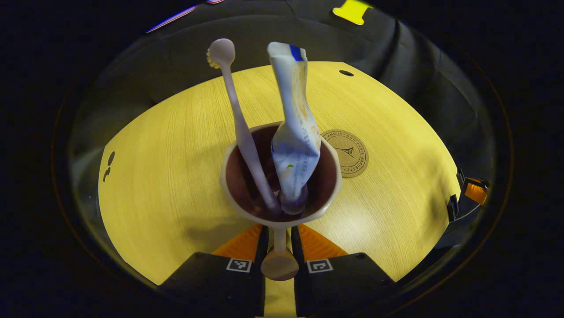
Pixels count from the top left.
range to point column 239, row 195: 89 millimeters
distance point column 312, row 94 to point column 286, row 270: 327 millimeters
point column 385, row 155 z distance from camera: 208 millimeters
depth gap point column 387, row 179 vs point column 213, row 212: 26 millimeters
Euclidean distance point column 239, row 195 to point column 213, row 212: 107 millimeters
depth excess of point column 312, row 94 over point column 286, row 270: 209 millimeters
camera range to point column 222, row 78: 305 millimeters
